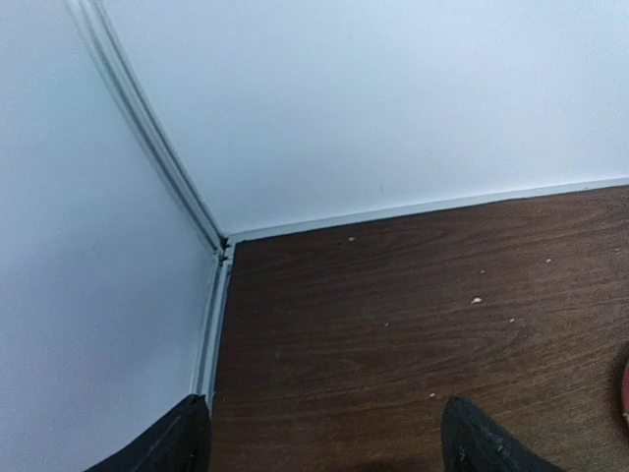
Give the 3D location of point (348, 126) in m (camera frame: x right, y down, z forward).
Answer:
(0.035, -0.170, 0.449)

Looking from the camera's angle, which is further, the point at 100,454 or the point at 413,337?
the point at 413,337

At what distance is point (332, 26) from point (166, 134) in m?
0.286

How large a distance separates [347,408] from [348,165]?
0.343m

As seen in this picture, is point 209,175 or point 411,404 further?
point 209,175

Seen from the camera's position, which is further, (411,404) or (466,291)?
(466,291)

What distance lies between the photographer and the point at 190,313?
0.490 meters

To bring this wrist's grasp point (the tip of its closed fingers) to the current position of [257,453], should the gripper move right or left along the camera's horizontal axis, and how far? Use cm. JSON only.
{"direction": "left", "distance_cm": 7.9}

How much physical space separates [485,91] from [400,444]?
469 mm

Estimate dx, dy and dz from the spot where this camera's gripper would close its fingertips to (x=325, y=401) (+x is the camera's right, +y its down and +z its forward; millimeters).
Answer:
(2, 131, 269)

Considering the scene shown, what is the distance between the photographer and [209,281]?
556 millimetres

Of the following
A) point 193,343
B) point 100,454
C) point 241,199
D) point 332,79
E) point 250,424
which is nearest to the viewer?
point 100,454

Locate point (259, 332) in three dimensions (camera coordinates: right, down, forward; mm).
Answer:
(-88, 120, 442)

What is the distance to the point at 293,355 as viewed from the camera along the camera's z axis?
1.347ft

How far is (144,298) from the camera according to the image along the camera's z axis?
0.392m

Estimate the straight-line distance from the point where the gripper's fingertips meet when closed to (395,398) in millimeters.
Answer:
294

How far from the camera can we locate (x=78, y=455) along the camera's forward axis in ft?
0.710

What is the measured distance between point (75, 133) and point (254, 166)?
0.887 feet

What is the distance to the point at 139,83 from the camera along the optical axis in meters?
0.376

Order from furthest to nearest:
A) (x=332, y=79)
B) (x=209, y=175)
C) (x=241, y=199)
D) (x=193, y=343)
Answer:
(x=241, y=199) > (x=209, y=175) > (x=193, y=343) > (x=332, y=79)

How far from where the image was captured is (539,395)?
30.3 cm

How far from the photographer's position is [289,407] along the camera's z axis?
365 mm

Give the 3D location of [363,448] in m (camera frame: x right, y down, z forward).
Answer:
(0.044, 0.223, 0.317)

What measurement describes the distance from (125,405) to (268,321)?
8.89 inches

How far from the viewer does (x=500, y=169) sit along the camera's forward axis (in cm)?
49.3

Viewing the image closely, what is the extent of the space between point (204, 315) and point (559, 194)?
64.8 centimetres

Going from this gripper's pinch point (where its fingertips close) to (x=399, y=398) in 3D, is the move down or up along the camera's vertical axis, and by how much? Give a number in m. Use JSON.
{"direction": "down", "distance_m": 0.122}
